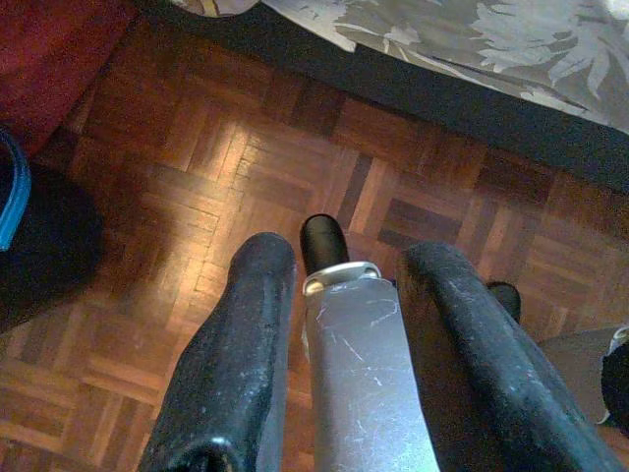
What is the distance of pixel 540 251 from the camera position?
671 millimetres

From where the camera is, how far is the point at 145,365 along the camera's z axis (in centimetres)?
66.7

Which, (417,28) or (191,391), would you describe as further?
(417,28)

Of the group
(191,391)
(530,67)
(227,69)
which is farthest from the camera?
(227,69)

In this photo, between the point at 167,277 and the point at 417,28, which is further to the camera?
the point at 167,277

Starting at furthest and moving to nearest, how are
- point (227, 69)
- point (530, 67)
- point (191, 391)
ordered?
1. point (227, 69)
2. point (530, 67)
3. point (191, 391)

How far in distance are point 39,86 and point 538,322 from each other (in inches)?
32.92

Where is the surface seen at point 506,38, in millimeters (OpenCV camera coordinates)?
(163, -167, 331)

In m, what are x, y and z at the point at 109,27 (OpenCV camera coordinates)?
(-0.293, -0.302, 0.568)

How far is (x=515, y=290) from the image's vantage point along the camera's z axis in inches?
26.21

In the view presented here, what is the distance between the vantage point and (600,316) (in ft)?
2.217

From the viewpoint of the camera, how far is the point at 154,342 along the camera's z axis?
2.184 ft

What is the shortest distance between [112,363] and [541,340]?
28.80 inches

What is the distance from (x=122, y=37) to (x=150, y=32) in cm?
4.7

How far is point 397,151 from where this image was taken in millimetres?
660

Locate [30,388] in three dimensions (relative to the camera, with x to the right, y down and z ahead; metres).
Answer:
(-0.476, 0.258, 0.668)

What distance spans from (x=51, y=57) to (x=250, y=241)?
564mm

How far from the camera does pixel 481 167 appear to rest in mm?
664

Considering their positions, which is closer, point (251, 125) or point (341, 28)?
point (341, 28)

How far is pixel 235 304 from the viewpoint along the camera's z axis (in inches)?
2.69

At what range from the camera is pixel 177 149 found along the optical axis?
65.2 centimetres

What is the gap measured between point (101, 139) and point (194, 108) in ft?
0.523

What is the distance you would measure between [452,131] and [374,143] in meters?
0.134
